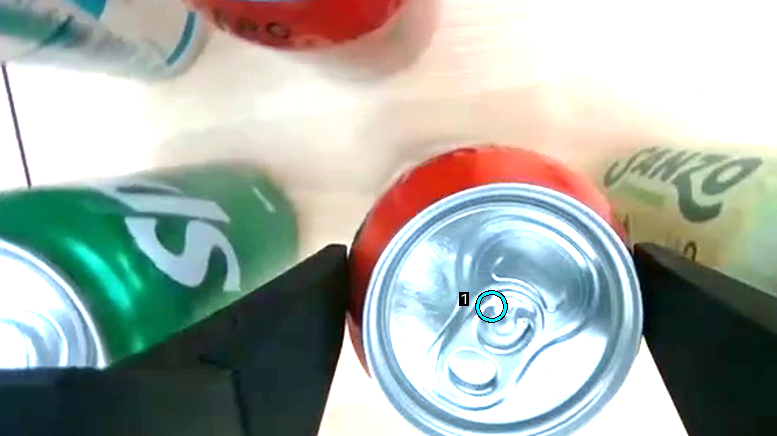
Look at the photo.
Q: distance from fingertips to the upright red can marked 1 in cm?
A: 1.8 centimeters
